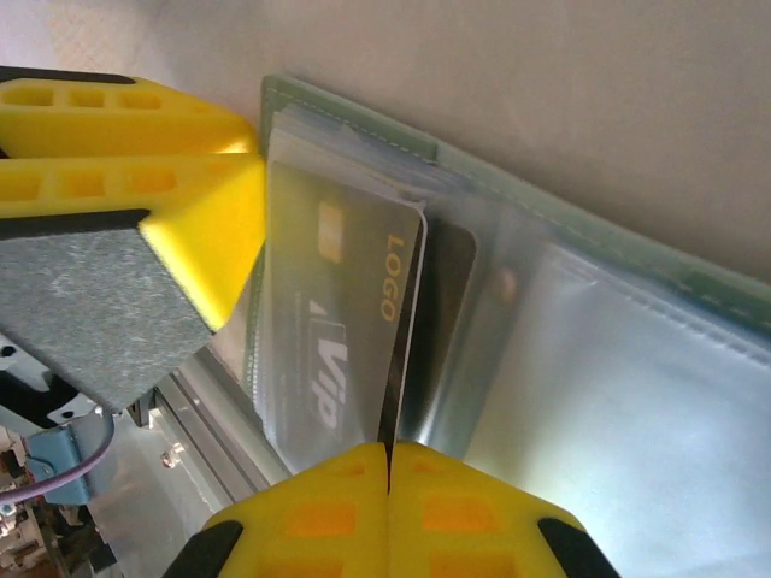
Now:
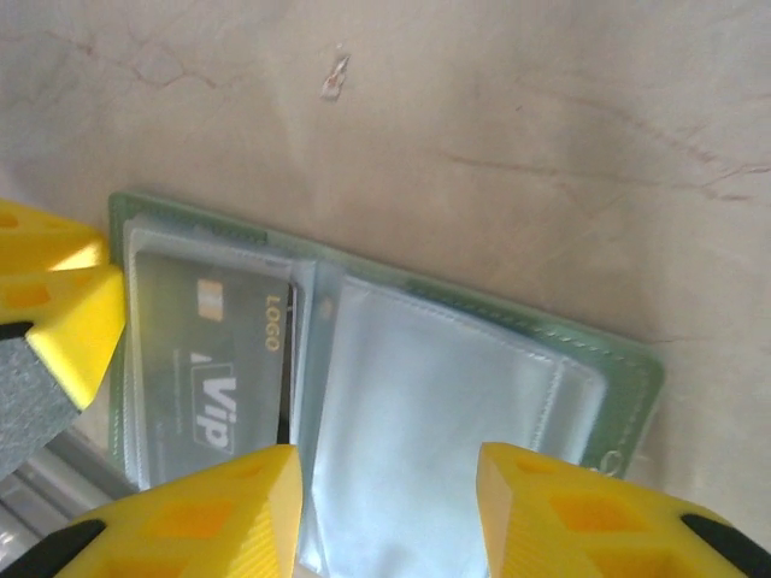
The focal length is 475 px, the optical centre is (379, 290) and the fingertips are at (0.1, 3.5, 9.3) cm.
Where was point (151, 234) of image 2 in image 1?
[286, 135]
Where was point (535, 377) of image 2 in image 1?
out of view
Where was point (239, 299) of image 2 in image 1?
[359, 238]
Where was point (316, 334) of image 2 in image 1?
[481, 317]
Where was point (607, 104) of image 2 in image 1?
out of view
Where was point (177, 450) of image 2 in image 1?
[296, 415]
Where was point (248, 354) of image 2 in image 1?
[362, 318]
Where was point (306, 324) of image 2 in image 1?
[469, 300]
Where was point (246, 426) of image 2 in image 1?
[352, 411]
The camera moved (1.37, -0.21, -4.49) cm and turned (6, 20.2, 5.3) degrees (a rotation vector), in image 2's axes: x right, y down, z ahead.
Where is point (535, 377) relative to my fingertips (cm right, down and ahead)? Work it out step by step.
Same point in image 1: out of view, so can't triangulate
Depth by eye: about 10.1 cm
Right of the camera = (x - centre x) * depth / focal length = (535 - 379) * 10.1 / 475 = 3.3 cm
Down from the camera = (y - centre y) * depth / focal length = (377 - 290) * 10.1 / 475 = 1.8 cm
Offset = (right, down, depth) - fingertips = (3.3, 1.8, 10.1) - (0.1, 3.5, 9.3) = (3.2, -1.7, 0.8) cm
Would the fingertips close on that exact spot? maybe
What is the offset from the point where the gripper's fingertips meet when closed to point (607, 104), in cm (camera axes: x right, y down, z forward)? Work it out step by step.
Same point in image 1: out of view, so can't triangulate
Depth by eye: about 9.2 cm
Right of the camera = (x - centre x) * depth / focal length = (607 - 379) * 9.2 / 475 = 4.4 cm
Down from the camera = (y - centre y) * depth / focal length = (104 - 290) * 9.2 / 475 = -3.6 cm
Offset = (right, down, depth) - fingertips = (4.4, -3.6, 9.2) - (0.1, 3.5, 9.3) = (4.3, -7.1, -0.1) cm
Would the fingertips close on that exact spot? no
